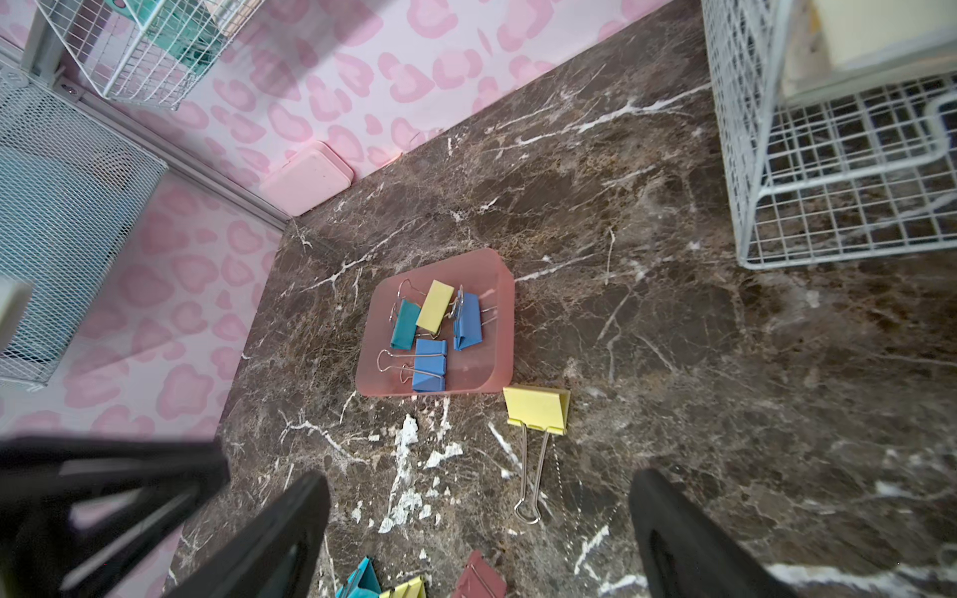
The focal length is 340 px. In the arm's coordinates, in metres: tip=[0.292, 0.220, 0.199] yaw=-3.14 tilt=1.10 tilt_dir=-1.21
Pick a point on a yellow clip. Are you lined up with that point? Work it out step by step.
Yellow clip: pixel (440, 291)
Spot straight below the gripper: (630, 502)
Gap right in the picture ≈ -0.148 m
Gap up in the picture ≈ 0.185 m
Picture right, in the arm's axes = (cos(yaw), sin(yaw)) = (cos(-3.14), sin(-3.14)) = (-1.000, -0.002)
Picture up, in the arm's axes = (-sin(yaw), cos(yaw)) = (0.002, -1.000)
Move = gap right × picture right + gap up × picture up = -0.148 × (-1.000, -0.002) + 0.185 × (0.002, -1.000) = (0.148, -0.185) m
Goal = tip + move = (0.292, 0.220) + (0.148, -0.185) = (0.440, 0.035) m
Distance to move = √(0.148² + (-0.185)²) = 0.237 m
Lined up (within 0.02 m)? 0.237 ≥ 0.02, so no
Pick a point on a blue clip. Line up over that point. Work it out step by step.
Blue clip: pixel (430, 350)
Spot straight below the gripper: (630, 502)
Gap right in the picture ≈ -0.166 m
Gap up in the picture ≈ 0.130 m
Picture right, in the arm's axes = (cos(yaw), sin(yaw)) = (cos(-3.14), sin(-3.14)) = (-1.000, -0.002)
Picture up, in the arm's axes = (-sin(yaw), cos(yaw)) = (0.002, -1.000)
Move = gap right × picture right + gap up × picture up = -0.166 × (-1.000, -0.002) + 0.130 × (0.002, -1.000) = (0.166, -0.130) m
Goal = tip + move = (0.292, 0.220) + (0.166, -0.130) = (0.458, 0.090) m
Distance to move = √(0.166² + (-0.130)²) = 0.211 m
Lined up before moving (within 0.02 m)? 0.211 ≥ 0.02, so no
